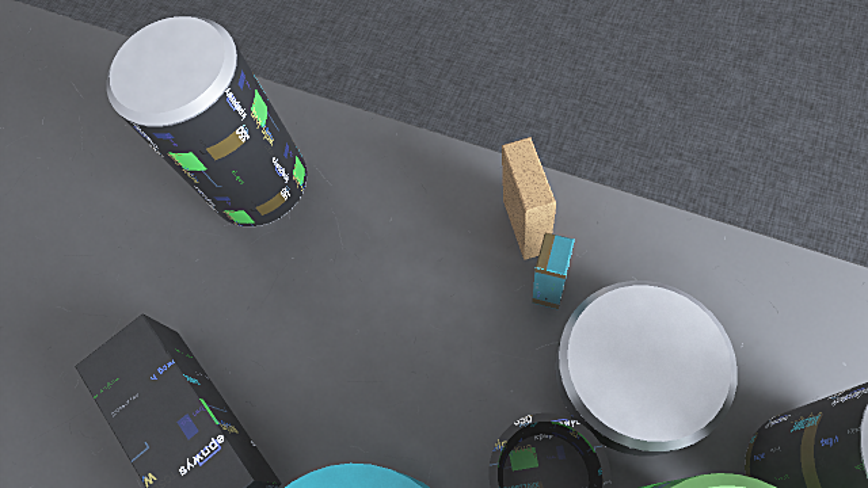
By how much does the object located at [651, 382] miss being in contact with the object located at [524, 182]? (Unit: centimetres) 4 cm
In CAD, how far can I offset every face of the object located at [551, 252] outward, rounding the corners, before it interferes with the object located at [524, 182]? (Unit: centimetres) 1 cm
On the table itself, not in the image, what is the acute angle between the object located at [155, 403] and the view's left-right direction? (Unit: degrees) 49°
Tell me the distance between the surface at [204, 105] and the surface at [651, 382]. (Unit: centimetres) 25 cm
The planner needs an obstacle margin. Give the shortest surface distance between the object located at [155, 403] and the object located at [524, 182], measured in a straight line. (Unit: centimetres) 18 cm
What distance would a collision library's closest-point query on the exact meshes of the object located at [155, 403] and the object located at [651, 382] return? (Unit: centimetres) 16 cm
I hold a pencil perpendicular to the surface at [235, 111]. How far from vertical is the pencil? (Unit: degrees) 90°
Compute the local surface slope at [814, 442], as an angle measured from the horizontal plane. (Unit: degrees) 90°
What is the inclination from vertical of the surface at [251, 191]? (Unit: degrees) 0°
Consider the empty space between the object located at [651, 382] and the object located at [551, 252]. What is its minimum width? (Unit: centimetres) 1 cm
